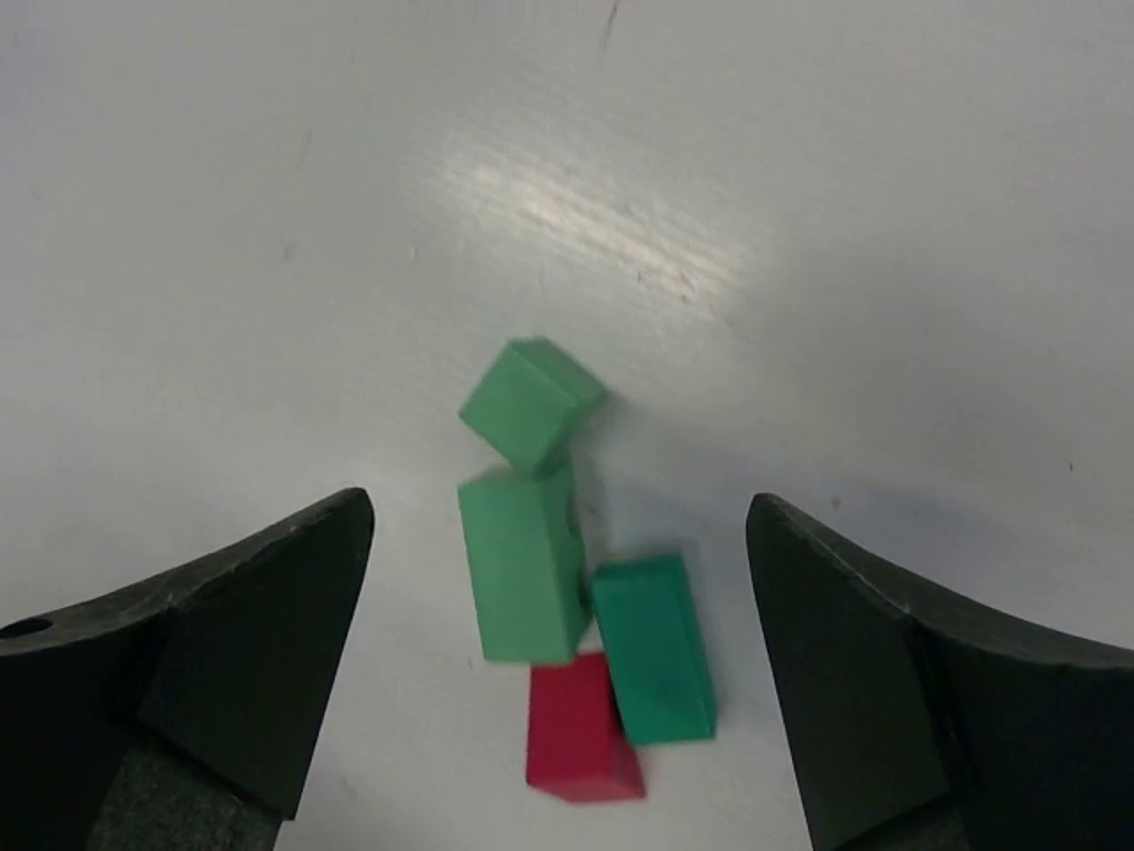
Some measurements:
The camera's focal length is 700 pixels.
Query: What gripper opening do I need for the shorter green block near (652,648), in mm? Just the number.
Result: 31
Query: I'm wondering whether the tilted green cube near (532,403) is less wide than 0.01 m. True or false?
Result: False.
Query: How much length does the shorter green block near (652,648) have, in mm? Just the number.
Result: 60
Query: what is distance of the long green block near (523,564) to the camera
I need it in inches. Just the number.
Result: 8.3
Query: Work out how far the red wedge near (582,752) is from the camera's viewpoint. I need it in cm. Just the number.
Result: 22.3
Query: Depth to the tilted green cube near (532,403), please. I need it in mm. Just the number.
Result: 204
